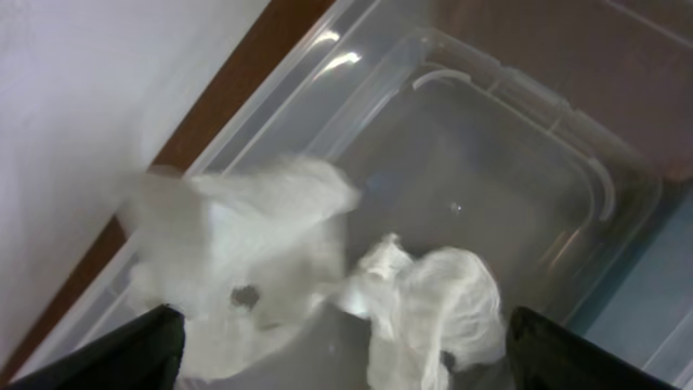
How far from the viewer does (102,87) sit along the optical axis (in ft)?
0.698

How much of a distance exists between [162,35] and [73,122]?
0.253 ft

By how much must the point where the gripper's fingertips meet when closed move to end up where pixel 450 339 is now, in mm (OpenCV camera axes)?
(59, 45, 97)

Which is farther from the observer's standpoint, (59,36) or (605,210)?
(605,210)

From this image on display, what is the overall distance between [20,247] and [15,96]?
109 millimetres

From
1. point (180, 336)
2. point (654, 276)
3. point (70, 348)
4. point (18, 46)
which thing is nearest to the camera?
point (180, 336)

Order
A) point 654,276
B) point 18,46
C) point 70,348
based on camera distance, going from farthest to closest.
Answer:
point 70,348 > point 654,276 > point 18,46

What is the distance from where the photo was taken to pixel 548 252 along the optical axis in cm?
20.8

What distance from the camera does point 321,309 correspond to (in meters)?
0.228

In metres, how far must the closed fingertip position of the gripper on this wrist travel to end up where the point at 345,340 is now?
0.140

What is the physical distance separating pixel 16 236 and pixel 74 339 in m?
0.088

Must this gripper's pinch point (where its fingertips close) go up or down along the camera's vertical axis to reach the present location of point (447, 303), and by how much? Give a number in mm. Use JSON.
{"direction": "down", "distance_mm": 25}

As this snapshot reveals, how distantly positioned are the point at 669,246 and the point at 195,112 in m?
0.315

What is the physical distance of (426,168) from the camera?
231 millimetres

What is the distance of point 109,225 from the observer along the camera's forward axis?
273 millimetres

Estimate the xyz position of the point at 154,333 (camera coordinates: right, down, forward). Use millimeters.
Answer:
(-44, 32, 80)

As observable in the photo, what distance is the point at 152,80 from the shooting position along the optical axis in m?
0.237

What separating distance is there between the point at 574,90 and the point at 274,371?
0.858 feet

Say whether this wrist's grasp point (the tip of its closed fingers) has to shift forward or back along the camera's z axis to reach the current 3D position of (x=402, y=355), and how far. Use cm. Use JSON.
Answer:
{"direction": "forward", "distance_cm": 9.8}

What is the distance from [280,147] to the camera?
0.790ft

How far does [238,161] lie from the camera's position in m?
0.240

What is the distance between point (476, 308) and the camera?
194 millimetres

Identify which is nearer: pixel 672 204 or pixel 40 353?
pixel 672 204

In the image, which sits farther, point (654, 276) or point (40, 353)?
point (40, 353)

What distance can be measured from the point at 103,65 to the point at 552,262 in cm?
29.0

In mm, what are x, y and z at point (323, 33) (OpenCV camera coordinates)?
(-13, -103, 224)

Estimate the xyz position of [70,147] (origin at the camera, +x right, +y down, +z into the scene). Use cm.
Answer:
(-17.2, -2.9, 22.0)
